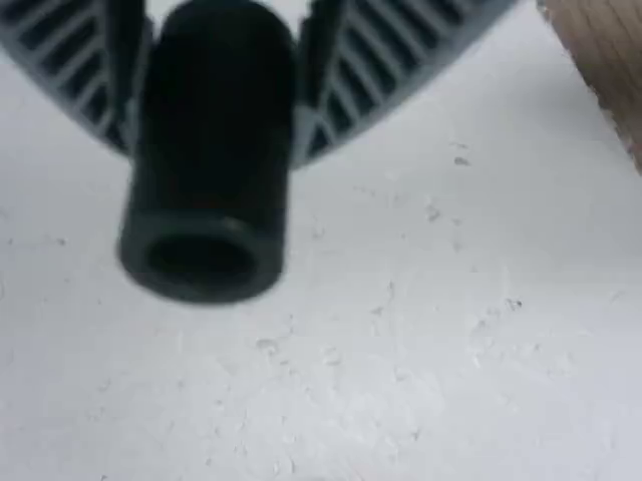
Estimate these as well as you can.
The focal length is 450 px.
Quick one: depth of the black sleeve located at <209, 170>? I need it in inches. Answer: around 2.1 in
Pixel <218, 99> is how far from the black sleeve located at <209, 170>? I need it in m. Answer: around 0.010 m
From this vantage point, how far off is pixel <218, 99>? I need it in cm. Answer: around 5.7 cm
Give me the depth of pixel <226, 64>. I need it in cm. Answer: around 5.9 cm
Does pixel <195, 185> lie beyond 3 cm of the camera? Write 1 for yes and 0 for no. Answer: 1
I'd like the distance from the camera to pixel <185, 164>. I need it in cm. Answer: around 5.4 cm
